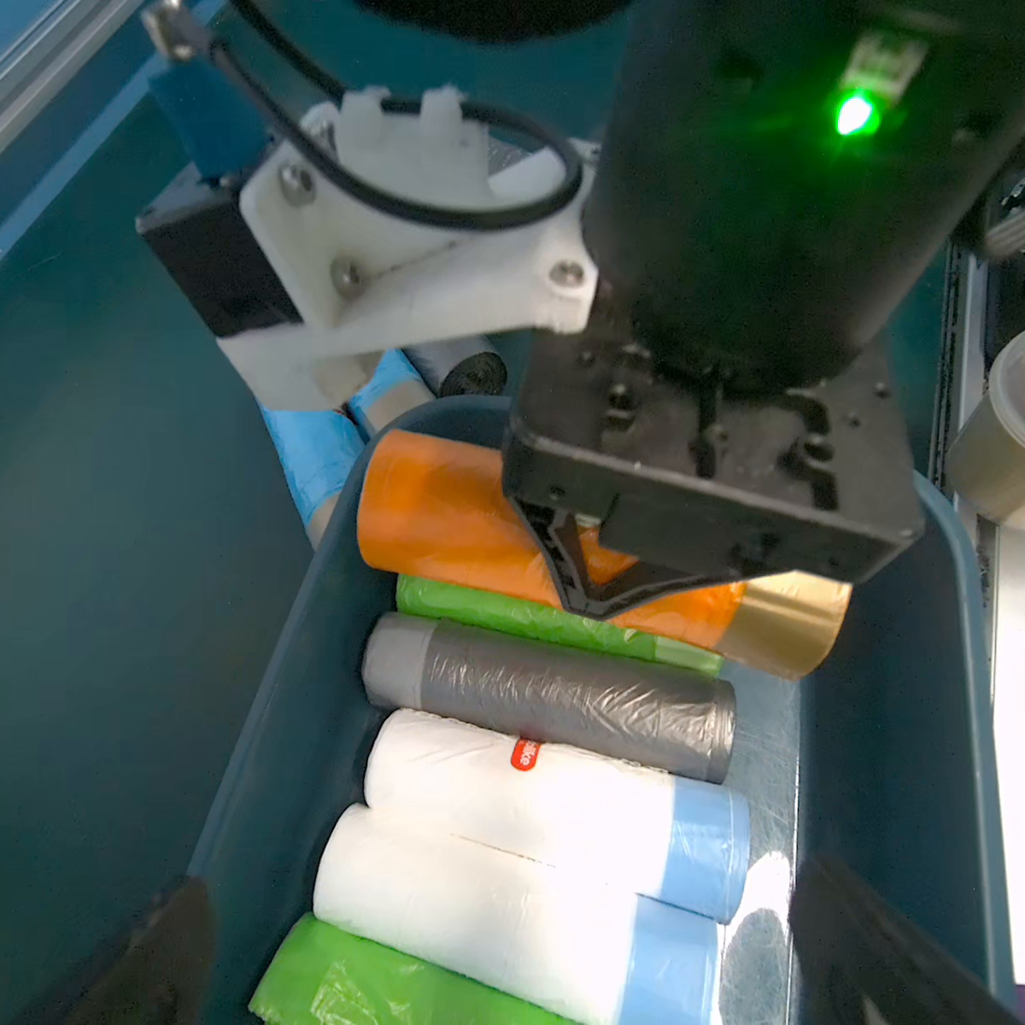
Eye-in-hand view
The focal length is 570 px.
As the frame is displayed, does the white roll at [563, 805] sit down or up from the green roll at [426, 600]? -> down
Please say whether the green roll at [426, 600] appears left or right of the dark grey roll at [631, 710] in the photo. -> left
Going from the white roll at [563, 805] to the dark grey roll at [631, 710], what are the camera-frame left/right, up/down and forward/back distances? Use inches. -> right 1.1 in, up 1.2 in and forward 0.5 in
